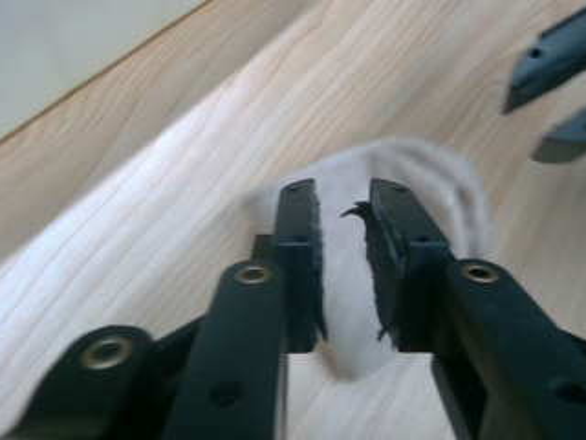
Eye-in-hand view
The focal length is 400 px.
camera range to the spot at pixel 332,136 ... 8.2 inches
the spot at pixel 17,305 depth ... 6.0 inches
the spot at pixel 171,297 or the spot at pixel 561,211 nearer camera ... the spot at pixel 171,297
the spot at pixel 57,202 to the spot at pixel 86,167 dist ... 0.8 inches
